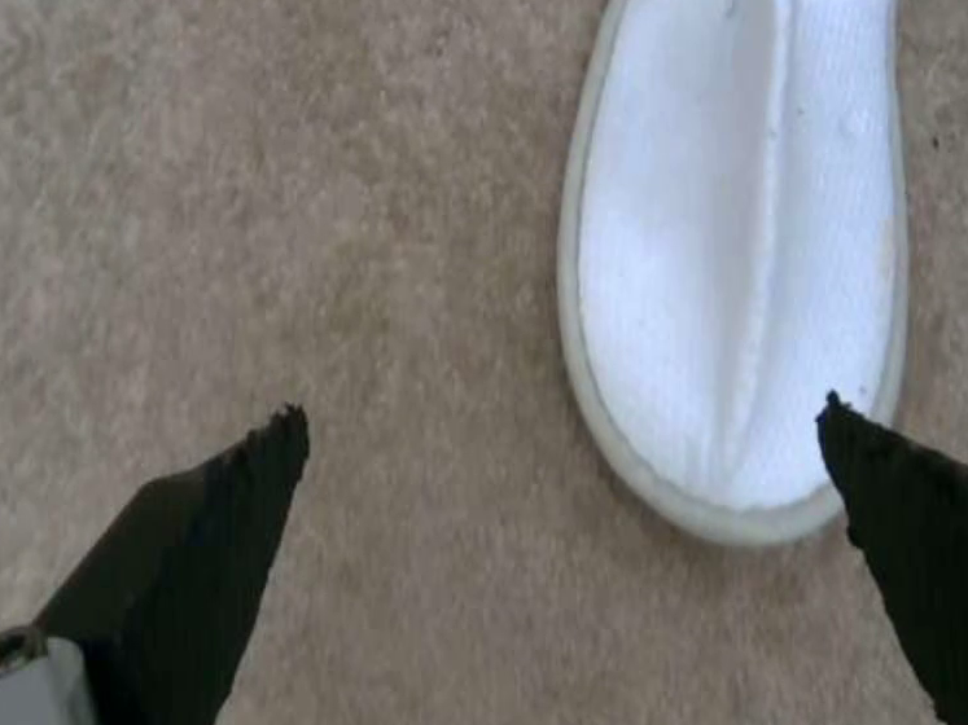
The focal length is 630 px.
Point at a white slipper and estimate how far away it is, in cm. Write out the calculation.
Location: (741, 224)
Endpoints: (557, 256), (907, 256)
Size in pixels = 907 − 557 = 350 px
Physical size ≈ 11.8 cm
Depth = focal length × physical size ÷ size in pixels = 630 × 11.8 ÷ 350 = 21.2 cm
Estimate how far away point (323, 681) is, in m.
0.200
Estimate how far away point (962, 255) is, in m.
0.223
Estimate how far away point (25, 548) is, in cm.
20.3
